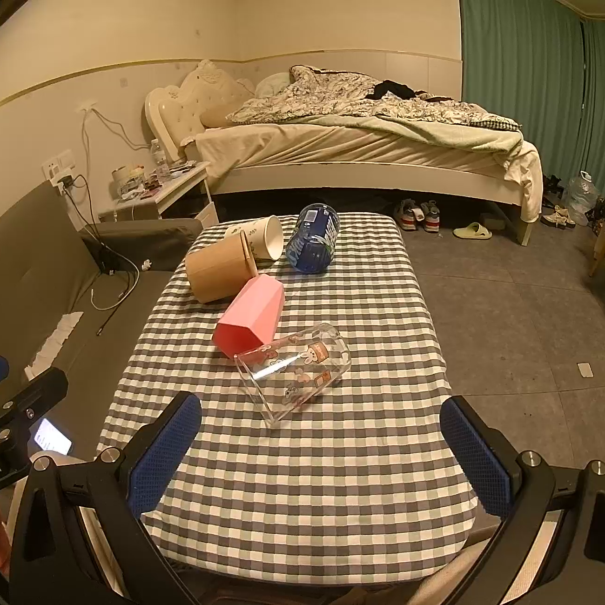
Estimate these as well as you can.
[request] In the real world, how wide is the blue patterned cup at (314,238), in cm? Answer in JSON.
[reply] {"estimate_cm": 6.5}
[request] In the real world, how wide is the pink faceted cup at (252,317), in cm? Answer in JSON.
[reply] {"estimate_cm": 5.7}
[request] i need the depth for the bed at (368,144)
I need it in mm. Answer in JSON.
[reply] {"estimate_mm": 1172}
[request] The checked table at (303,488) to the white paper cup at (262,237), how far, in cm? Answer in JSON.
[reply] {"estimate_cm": 33.2}
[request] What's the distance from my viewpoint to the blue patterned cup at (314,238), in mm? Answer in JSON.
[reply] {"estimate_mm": 386}
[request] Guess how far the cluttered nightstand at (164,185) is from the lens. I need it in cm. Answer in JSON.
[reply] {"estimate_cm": 99.0}
